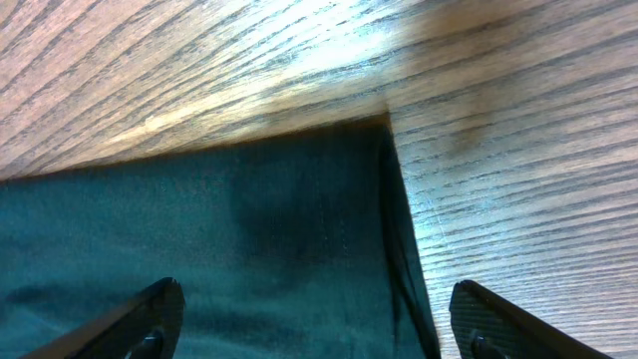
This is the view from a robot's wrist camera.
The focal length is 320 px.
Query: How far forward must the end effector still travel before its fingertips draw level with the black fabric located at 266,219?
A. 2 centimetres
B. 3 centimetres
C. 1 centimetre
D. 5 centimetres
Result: D
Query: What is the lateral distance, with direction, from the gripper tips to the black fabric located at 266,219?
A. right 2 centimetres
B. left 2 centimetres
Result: B
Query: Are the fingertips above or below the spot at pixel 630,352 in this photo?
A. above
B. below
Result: A
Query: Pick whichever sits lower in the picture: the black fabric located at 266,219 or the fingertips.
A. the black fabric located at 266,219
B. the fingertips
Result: B
